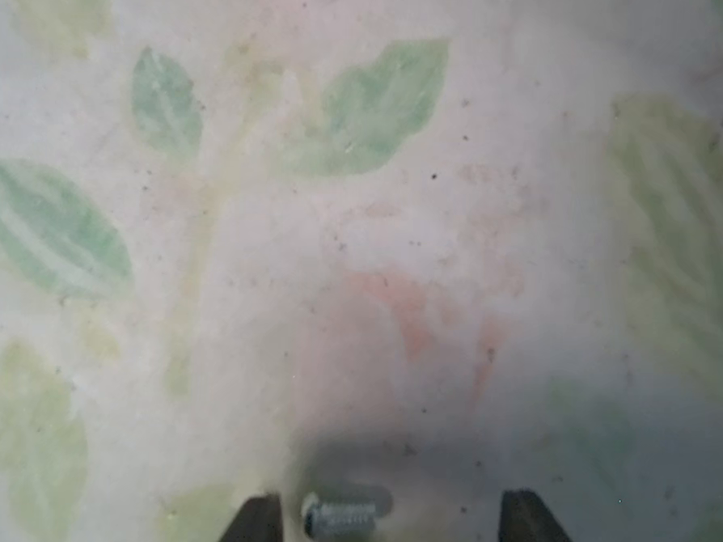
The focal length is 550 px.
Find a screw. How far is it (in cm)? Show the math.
Position in the image: (328, 516)
Endpoints: (301, 515), (374, 526)
Size in the image = sqrt((374 - 301)^2 + (526 - 515)^2) = 74 px
Physical size ≈ 1.4 cm
Depth = focal length * physical size / size in the image = 550 * 1.4 / 74 = 10.4 cm
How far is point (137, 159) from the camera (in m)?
0.110
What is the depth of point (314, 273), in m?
0.107
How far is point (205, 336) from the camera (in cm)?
10.9
